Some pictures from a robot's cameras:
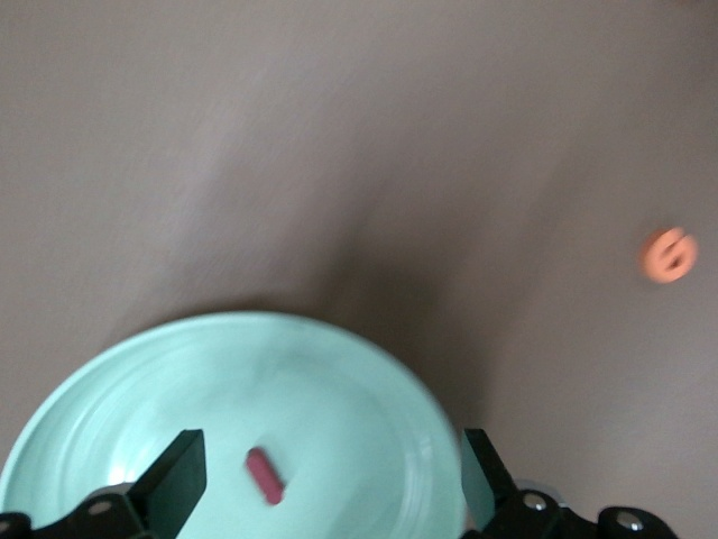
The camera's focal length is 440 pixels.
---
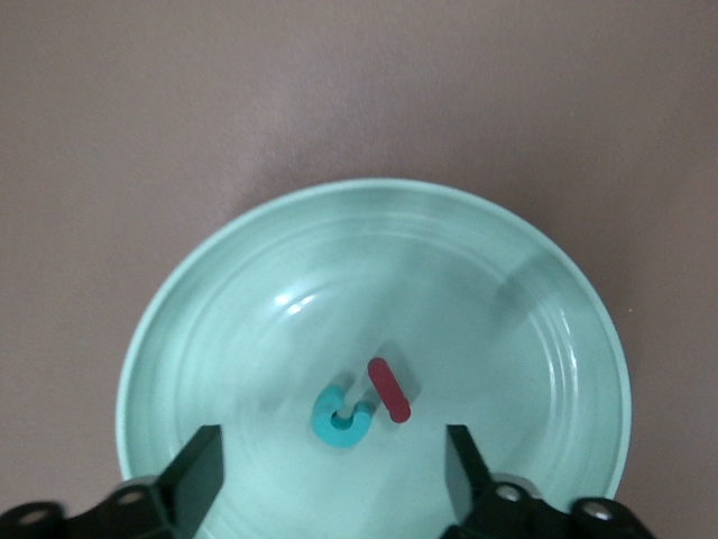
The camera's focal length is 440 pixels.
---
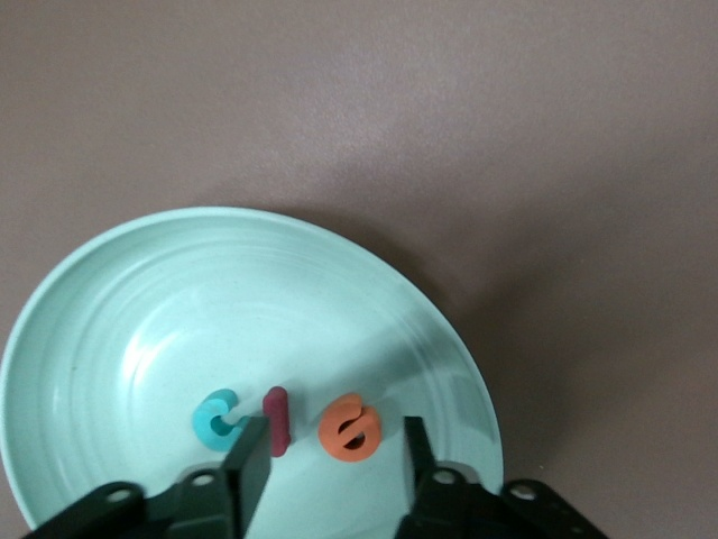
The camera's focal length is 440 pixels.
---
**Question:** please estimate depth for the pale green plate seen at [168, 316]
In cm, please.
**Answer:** Approximately 17.3 cm.

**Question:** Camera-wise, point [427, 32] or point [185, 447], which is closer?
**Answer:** Point [427, 32], it seems.

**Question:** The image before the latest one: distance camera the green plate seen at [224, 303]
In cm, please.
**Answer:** About 16.8 cm.

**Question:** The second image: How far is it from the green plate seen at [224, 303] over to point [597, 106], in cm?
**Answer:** Close to 16.8 cm.

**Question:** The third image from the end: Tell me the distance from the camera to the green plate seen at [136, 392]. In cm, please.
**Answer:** Close to 18.4 cm.

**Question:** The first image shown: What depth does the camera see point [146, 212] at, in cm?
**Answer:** Around 18.2 cm.

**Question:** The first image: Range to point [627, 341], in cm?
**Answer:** Maybe 22.9 cm.

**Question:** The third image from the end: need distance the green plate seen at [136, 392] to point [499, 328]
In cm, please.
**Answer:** 16.9 cm

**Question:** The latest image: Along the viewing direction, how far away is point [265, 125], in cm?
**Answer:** Roughly 16.0 cm from the viewpoint.

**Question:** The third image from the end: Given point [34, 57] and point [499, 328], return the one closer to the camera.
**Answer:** Point [34, 57] is closest.

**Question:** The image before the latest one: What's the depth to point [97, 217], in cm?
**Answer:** Approximately 17.2 cm.

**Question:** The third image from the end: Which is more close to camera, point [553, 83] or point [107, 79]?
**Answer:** That would be point [107, 79].

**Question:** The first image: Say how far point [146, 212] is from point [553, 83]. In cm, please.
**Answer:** It's about 19.1 cm.

